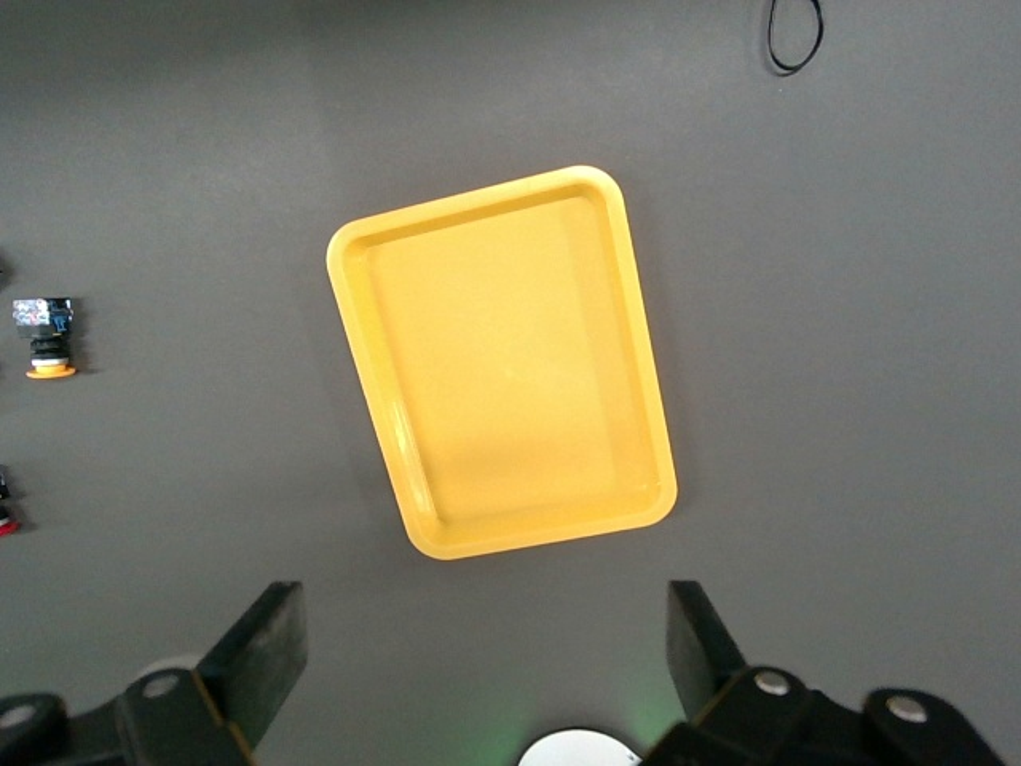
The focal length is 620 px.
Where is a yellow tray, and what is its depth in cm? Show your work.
Location: (490, 302)
Endpoints: (465, 194), (549, 541)
Span in pixels = sqrt((549 - 465)**2 + (541 - 194)**2) = 357 px
Physical span ~ 33.2 cm
Distance from the camera = focal length * physical span / span in pixels = 620 * 33.2 / 357 = 57.7 cm
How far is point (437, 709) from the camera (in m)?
0.69
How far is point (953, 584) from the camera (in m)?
0.60
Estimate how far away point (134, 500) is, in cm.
66.1
